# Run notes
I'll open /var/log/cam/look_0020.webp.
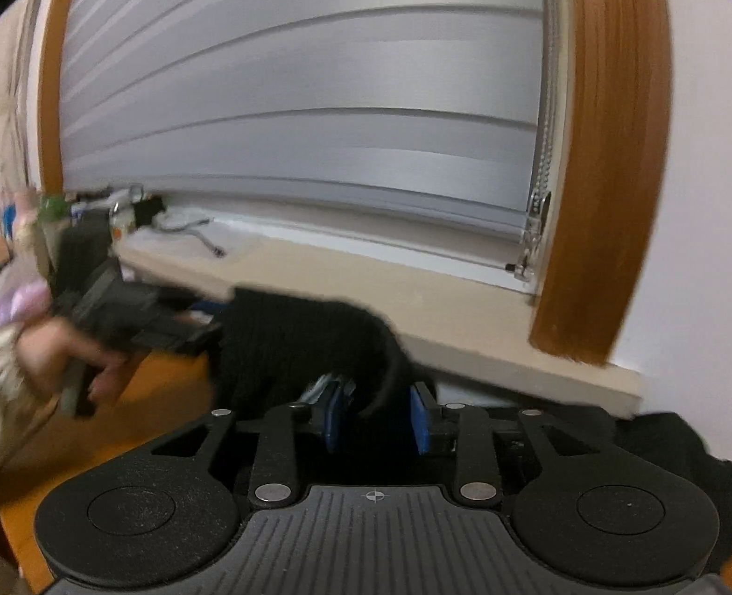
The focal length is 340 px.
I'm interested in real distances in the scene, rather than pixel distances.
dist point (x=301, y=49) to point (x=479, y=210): 29.0 cm.
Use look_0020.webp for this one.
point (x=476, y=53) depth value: 26.4 cm.
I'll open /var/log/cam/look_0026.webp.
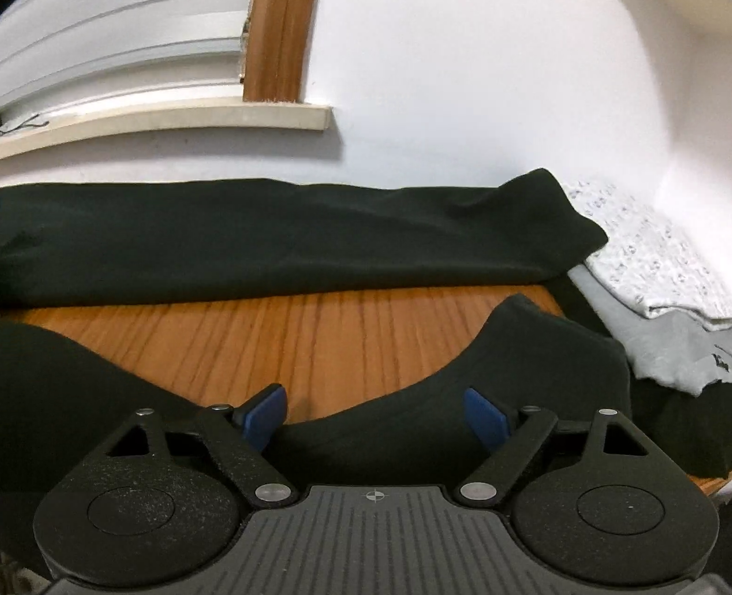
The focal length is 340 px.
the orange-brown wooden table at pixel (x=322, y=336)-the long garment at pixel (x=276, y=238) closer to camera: The orange-brown wooden table.
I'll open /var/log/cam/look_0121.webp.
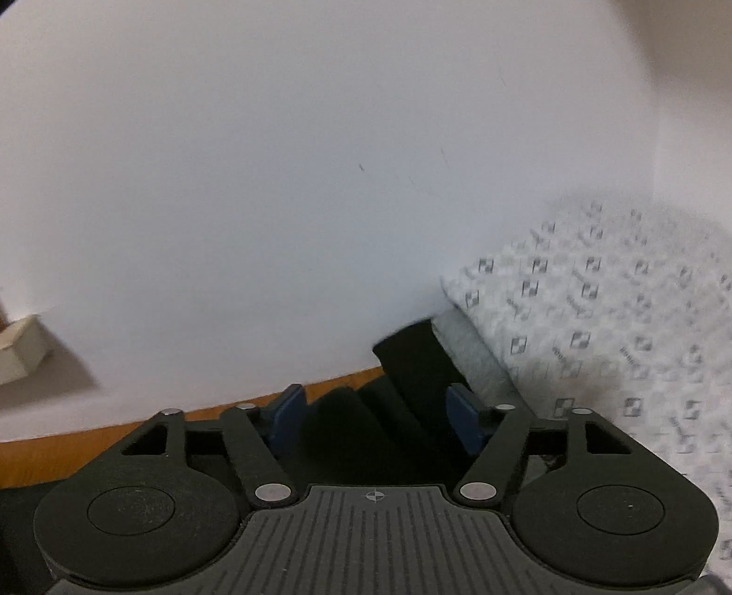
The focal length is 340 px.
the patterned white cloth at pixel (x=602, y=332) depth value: 14.2 cm.
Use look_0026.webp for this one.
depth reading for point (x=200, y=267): 25.5 cm.
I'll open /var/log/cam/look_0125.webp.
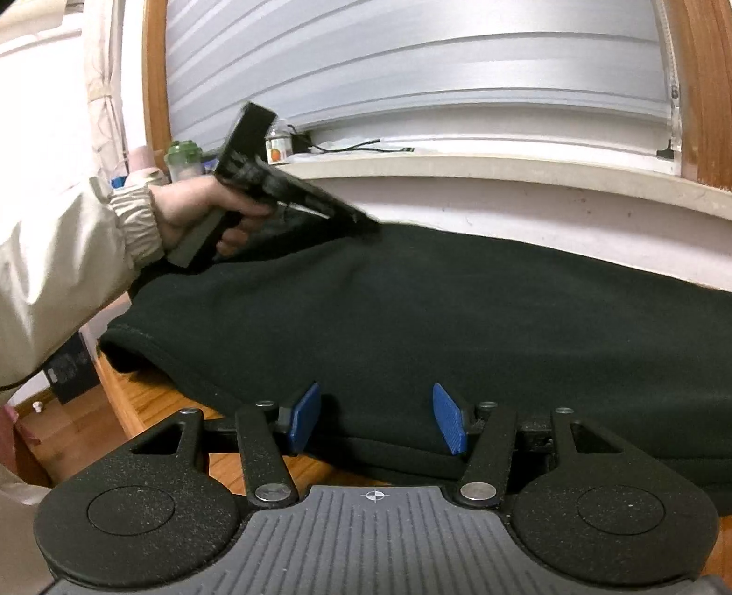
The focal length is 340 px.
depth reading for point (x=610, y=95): 28.1 cm.
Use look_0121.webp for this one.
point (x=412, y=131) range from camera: 17.6 cm.
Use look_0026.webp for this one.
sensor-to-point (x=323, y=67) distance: 36.7 cm.
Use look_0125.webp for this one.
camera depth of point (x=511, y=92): 35.7 cm.
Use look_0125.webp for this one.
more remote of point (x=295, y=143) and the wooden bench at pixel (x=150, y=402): Point (x=295, y=143).
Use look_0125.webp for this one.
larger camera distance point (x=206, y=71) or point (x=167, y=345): Point (x=206, y=71).
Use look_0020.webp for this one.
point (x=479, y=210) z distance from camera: 33.9 cm.
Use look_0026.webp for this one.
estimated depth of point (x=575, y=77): 35.4 cm.
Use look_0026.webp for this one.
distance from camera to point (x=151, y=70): 40.0 cm.
